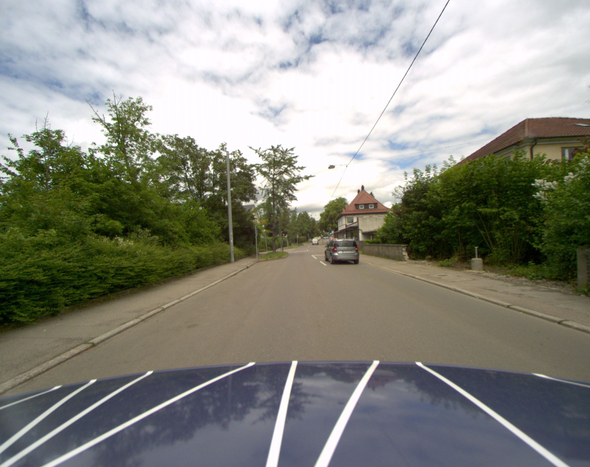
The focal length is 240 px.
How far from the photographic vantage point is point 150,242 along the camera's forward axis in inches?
427

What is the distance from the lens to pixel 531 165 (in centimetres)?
920

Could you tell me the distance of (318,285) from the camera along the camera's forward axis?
8.58 meters

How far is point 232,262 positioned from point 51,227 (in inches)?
511

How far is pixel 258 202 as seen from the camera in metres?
27.1

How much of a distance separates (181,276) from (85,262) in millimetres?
5344

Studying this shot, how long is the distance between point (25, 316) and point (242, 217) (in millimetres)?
21471

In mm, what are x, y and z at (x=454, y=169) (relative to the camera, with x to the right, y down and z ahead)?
(8421, -3330, 12838)

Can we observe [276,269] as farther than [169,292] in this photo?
Yes

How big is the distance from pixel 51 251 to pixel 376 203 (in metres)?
50.1

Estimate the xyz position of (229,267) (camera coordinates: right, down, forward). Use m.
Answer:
(-4.52, 2.38, 16.63)

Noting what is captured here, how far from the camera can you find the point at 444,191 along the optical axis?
41.8 ft

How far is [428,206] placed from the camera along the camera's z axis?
542 inches

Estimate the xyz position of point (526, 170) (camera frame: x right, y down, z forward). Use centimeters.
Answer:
(876, -236, 920)

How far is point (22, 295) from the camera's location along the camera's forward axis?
473cm

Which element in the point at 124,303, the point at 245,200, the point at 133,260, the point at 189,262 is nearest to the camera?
the point at 124,303

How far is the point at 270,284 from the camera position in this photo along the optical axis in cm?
950

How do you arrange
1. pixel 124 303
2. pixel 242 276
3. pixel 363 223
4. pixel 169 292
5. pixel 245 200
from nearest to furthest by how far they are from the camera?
1. pixel 124 303
2. pixel 169 292
3. pixel 242 276
4. pixel 245 200
5. pixel 363 223

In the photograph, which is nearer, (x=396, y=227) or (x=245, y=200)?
(x=396, y=227)

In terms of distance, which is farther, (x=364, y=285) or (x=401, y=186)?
(x=401, y=186)

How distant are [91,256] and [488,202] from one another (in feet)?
48.9

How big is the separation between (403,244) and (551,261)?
994cm

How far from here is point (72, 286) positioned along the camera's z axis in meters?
5.94
